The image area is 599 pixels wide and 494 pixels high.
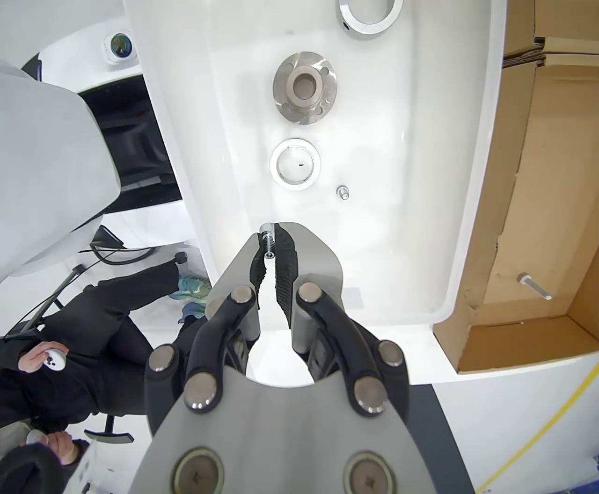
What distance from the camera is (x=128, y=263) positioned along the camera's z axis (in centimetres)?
112.2

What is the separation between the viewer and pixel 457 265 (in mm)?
159

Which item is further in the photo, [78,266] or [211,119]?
[78,266]

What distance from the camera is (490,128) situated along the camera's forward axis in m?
0.116

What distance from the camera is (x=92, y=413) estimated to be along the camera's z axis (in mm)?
815

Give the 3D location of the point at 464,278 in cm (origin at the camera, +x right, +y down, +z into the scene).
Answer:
(19.2, 4.3, 22.8)

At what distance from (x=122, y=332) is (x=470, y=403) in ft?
7.856

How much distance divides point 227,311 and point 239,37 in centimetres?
22.3

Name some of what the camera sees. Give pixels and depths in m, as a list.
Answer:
- flanged hub (305, 87): 0.178 m
- loose stud (342, 191): 0.229 m
- small threaded bolt (266, 233): 0.128 m

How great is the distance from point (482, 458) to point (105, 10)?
396.7cm

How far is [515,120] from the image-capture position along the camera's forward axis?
143mm

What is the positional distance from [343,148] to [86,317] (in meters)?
0.949

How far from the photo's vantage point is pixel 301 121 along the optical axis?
0.664ft

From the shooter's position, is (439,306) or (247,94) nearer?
(439,306)

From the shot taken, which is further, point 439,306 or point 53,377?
point 53,377

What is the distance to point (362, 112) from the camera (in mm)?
199

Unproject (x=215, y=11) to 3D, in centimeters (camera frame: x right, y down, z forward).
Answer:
(-5.7, -18.9, 17.5)

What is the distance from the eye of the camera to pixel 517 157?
14.7cm
